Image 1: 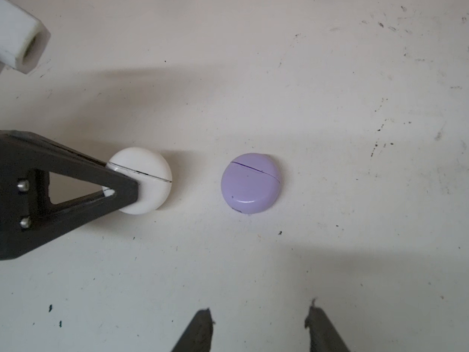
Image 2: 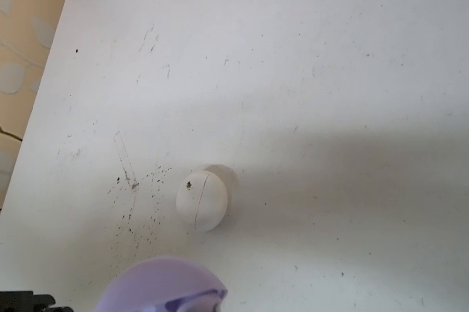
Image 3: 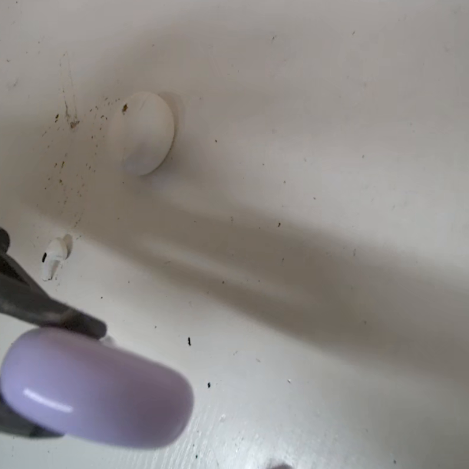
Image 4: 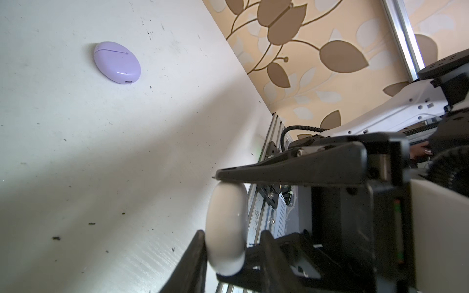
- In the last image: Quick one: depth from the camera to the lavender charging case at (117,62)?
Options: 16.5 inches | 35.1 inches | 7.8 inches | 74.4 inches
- 7.8 inches
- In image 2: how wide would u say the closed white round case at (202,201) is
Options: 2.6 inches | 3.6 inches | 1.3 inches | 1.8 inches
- 1.8 inches
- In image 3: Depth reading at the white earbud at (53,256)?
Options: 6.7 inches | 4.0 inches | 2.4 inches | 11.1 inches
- 11.1 inches
